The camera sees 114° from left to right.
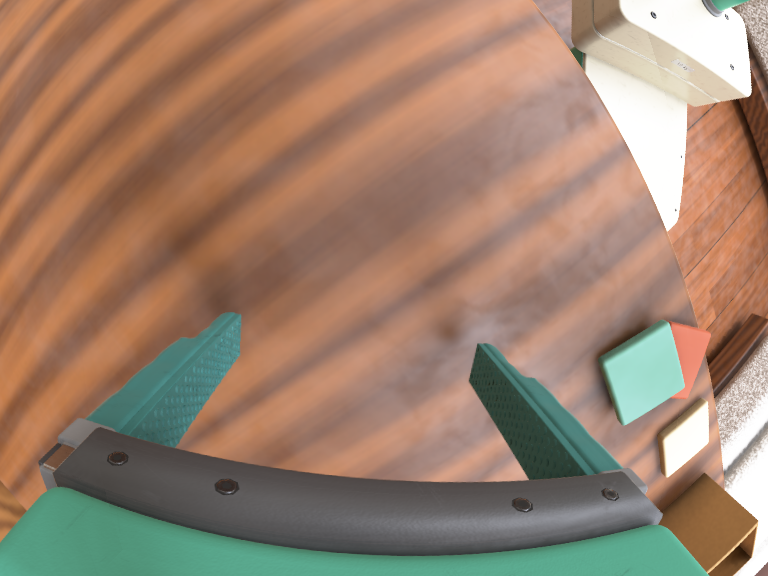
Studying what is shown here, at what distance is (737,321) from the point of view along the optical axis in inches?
44.63

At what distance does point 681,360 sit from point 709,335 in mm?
38

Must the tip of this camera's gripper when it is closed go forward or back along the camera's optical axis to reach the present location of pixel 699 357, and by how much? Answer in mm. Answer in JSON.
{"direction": "forward", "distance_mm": 40}

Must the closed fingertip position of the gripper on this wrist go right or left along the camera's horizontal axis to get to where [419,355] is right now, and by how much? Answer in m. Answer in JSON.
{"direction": "right", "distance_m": 0.036}

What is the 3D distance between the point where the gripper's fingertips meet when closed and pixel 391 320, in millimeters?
34

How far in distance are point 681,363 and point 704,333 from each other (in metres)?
0.034

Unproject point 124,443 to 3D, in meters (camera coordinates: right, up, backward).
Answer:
(-0.055, -0.033, -0.064)

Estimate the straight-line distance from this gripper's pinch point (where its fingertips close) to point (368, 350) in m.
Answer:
0.029

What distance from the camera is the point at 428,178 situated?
8.42 inches

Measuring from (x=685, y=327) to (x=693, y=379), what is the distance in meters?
0.056

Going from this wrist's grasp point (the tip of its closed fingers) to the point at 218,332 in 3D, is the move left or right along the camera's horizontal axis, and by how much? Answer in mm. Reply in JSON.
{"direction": "left", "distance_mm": 62}

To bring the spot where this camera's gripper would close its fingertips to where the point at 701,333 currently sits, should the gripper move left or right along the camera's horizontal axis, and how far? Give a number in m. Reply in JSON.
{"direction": "right", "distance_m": 0.273}

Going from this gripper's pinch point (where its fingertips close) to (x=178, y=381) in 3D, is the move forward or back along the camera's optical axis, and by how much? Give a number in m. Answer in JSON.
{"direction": "back", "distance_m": 0.089}

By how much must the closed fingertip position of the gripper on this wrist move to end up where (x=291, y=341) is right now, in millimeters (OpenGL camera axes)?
(-42, 1, -23)

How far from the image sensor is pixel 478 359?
0.203 m

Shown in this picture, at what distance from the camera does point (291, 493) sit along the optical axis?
0.210 feet

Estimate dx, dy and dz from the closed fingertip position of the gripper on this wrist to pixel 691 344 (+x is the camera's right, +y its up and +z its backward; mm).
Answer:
(262, -12, -36)

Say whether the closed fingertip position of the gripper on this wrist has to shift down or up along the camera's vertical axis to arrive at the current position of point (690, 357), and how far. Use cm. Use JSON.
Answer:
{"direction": "down", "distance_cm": 2.3}

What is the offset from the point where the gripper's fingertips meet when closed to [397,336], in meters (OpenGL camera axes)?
(0.022, 0.004, -0.027)

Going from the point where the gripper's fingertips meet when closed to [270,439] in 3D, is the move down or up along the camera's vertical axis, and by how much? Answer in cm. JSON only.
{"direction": "down", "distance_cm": 7.0}
